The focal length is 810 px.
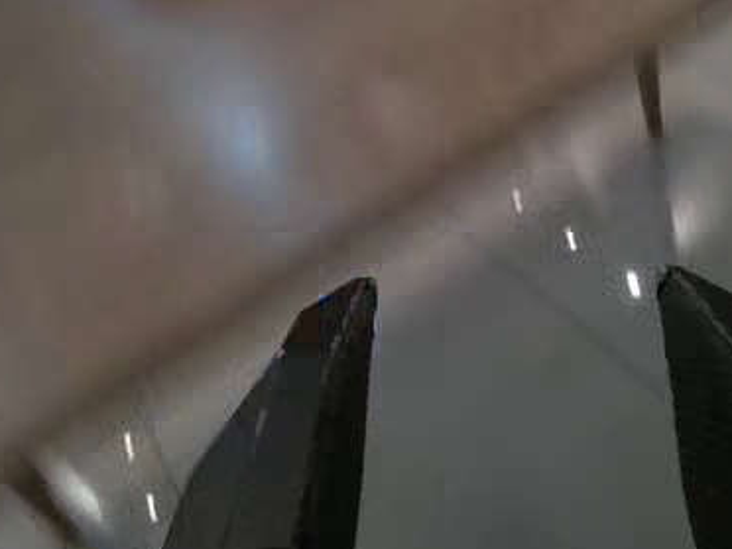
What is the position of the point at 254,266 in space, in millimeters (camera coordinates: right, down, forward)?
(-28, -2, 207)

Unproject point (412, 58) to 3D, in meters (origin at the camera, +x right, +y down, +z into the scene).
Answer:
(0.015, -0.071, 0.257)

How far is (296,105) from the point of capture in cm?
25.8

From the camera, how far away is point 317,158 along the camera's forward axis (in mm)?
234

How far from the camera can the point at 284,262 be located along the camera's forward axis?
20.5 cm

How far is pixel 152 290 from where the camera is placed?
0.705 ft

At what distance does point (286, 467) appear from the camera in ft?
0.257

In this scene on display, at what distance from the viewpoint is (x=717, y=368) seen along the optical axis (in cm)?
8.4

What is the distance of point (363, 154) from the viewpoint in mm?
227

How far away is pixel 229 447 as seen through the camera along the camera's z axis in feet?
0.268

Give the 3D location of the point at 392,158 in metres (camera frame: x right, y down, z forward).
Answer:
(0.008, -0.033, 0.222)

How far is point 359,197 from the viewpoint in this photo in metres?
0.213
